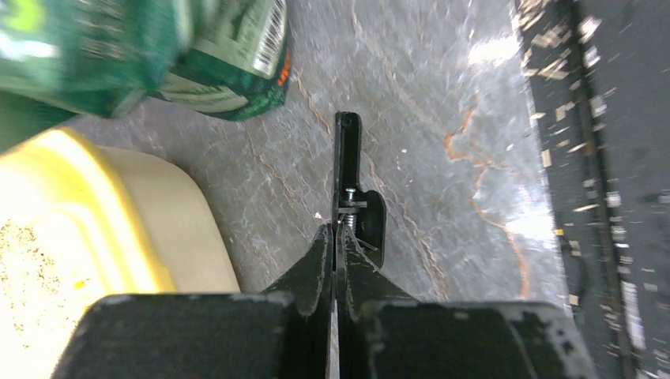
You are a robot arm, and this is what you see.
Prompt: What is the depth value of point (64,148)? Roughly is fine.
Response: about 6 inches

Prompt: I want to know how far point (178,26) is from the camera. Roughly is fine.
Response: about 5 inches

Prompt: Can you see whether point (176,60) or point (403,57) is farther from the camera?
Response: point (403,57)

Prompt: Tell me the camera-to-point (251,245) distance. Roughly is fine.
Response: about 9 inches

